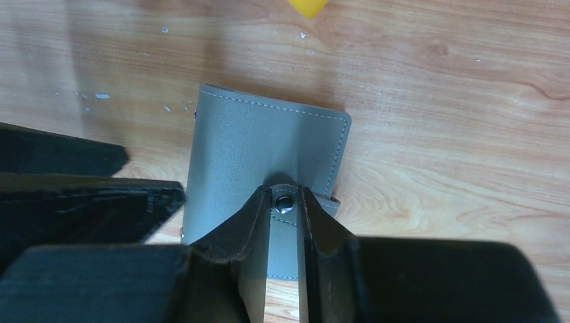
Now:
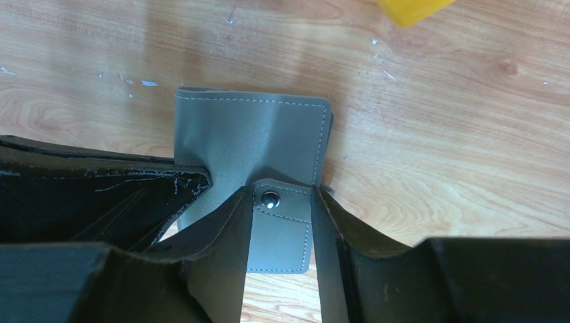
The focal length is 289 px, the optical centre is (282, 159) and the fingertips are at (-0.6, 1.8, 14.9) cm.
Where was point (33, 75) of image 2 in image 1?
out of view
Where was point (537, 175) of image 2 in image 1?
[488, 154]
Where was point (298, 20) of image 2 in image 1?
[229, 23]
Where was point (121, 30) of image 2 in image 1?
[70, 49]
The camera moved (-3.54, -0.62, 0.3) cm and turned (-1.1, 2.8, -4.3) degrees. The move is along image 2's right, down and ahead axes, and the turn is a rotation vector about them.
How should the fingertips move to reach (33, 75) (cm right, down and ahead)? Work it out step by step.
In image 1: out of view, so can't triangulate
Depth by eye ≈ 15.4 cm
Right of the camera ≈ -13.4 cm
Down from the camera ≈ -4.6 cm
Offset = (right, down, depth) − fingertips = (-13.4, -4.6, 15.4) − (-0.6, 1.8, 14.9) = (-12.8, -6.4, 0.5) cm
Between the fingers? no
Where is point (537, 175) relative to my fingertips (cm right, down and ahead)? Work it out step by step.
In image 1: (488, 154)
Lens distortion: small
Corrected for the turn = (488, 154) rotated by (1.1, -2.8, 4.3) degrees = (467, 163)
Shift in x = 467 − 537 = -70 px
Pixels from centre = 467 − 282 = 185 px
Depth = (focal length × move right − pixels from centre × move ahead) / shift = (289 × (-3.54) − 185 × 0.3) / (-70) = (-1023.06 − 55.5) / (-70) = -1078.56 / (-70) = 15.4 cm
Right of the camera ≈ 13.8 cm
Down from the camera ≈ 0.8 cm
Offset = (right, down, depth) − fingertips = (13.8, 0.8, 15.4) − (-0.6, 1.8, 14.9) = (14.4, -1.0, 0.5) cm
Between the fingers? no
